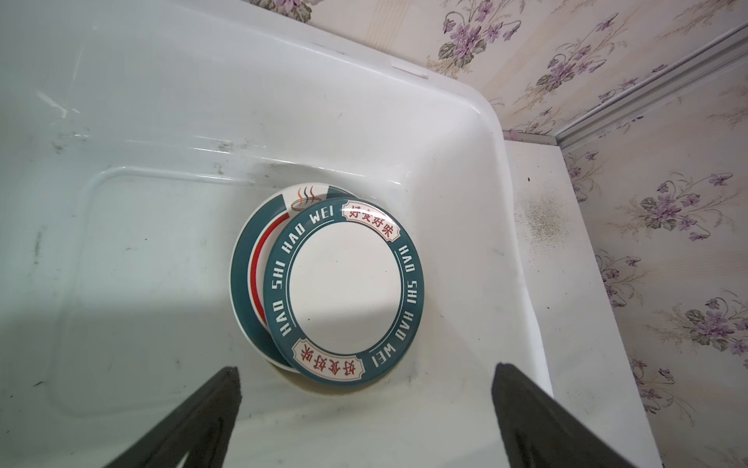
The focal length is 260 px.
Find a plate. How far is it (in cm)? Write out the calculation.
Position in the image: (344, 280)
Edges: (264, 291), (423, 291)
Span in the image = 423 - 264 = 159 px
True span ≈ 17.8 cm
Depth = focal length · true span / span in the image = 260 · 17.8 / 159 = 29.1 cm
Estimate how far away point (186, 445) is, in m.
0.068
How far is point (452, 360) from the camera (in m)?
0.291
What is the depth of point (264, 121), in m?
0.261
